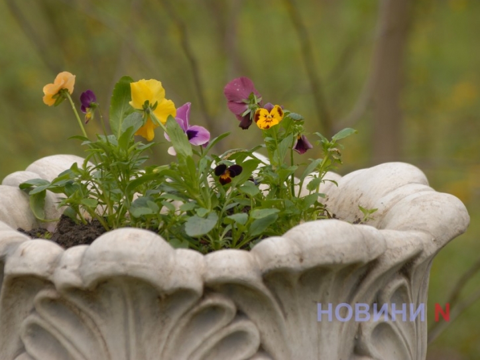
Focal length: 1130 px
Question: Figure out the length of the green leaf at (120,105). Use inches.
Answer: 2.3 inches

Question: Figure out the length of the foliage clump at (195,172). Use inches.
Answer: 11.3 inches

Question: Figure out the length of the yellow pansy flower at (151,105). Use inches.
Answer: 2.2 inches

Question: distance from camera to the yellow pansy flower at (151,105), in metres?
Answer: 1.067 metres

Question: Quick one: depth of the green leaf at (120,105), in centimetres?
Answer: 109.9 centimetres

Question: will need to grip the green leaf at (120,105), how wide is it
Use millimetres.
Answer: 22 millimetres

